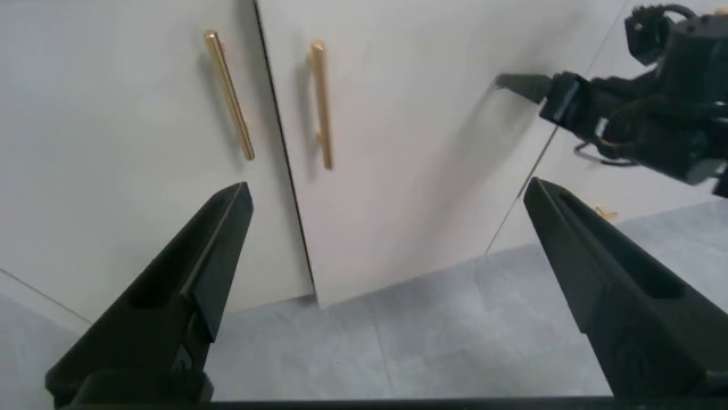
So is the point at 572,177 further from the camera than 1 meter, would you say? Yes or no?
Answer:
No.
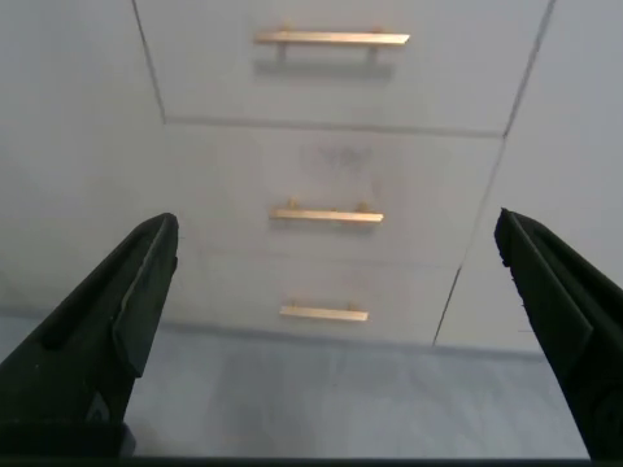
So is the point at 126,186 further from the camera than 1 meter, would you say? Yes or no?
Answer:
No.
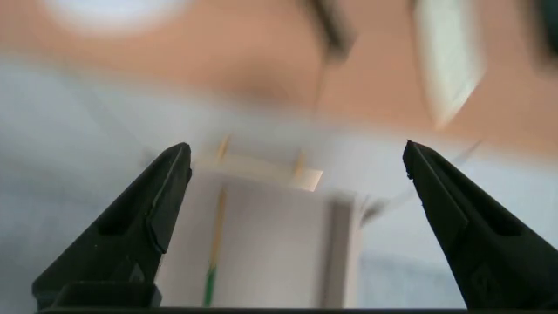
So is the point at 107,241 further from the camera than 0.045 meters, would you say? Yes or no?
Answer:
Yes.
